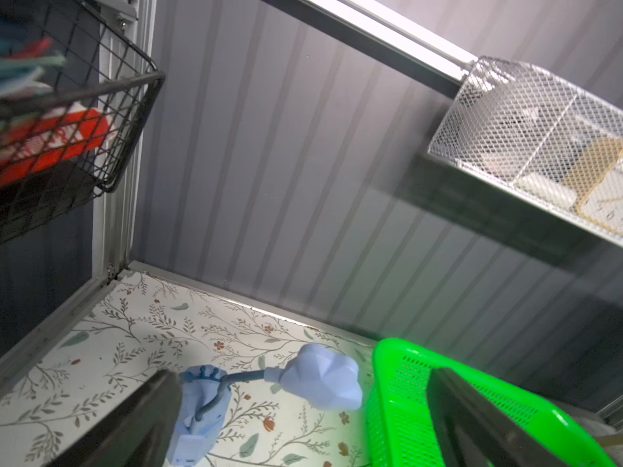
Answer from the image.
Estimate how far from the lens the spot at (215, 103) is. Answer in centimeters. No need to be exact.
That's 37cm.
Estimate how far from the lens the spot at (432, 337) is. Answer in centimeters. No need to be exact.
That's 58cm.
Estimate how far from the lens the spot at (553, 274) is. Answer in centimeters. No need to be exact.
That's 52cm.
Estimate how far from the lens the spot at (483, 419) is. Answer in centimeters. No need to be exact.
That's 7cm.
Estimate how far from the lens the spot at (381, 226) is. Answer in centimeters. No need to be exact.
That's 47cm.
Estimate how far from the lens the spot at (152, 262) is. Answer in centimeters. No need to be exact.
That's 49cm.
